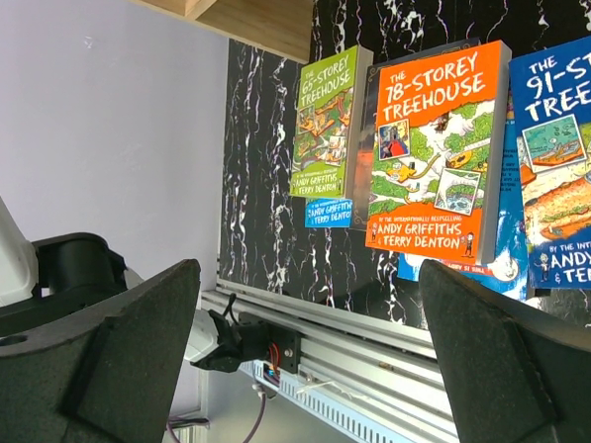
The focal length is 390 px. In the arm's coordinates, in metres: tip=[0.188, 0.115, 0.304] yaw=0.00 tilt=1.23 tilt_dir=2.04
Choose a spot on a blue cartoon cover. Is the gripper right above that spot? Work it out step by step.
Blue cartoon cover: at (569, 85)
Spot straight below the gripper: (563, 263)
Offset right in the image ≈ 0.017 m
Offset up in the image ≈ 0.141 m
Image right, in the arm's axes = (cos(yaw), sin(yaw)) = (cos(0.00), sin(0.00)) = (1.000, 0.000)
Image up, in the arm's axes = (-sin(yaw), cos(yaw)) = (0.000, 1.000)
Move = offset right · image right + offset up · image up = 0.017 · (1.000, 0.000) + 0.141 · (0.000, 1.000) = (0.017, 0.141) m
New position = tip + move = (0.188, 0.115) + (0.017, 0.141) = (0.205, 0.256) m
Length of the move = √(0.017² + 0.141²) = 0.142 m
Lined up (within 0.02 m)? 0.142 ≥ 0.02, so no
